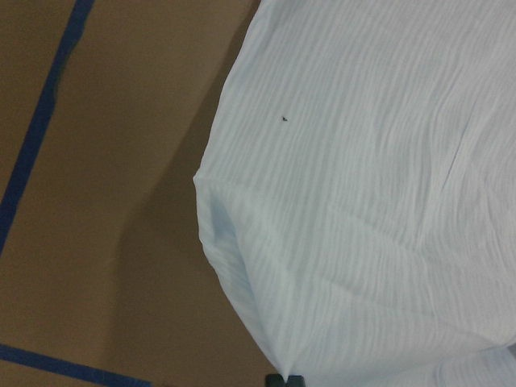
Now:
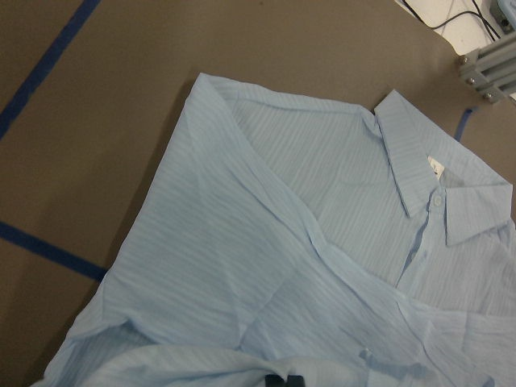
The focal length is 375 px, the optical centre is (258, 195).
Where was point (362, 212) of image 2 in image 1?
out of view
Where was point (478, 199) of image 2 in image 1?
out of view
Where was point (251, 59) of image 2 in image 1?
out of view
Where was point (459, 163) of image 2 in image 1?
out of view
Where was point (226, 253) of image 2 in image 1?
out of view
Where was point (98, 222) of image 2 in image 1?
out of view
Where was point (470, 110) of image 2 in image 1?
out of view
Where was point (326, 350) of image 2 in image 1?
out of view
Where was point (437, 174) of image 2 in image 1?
out of view
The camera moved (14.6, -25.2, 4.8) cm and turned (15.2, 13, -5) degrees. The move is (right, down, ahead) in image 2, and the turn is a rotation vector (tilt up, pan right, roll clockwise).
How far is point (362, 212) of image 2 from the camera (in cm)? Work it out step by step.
Match in image 1: out of view, so can't triangulate
Depth by eye ≈ 36.6 cm
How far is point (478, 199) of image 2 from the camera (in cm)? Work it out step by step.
Match in image 1: out of view, so can't triangulate
Depth by eye ≈ 43.1 cm
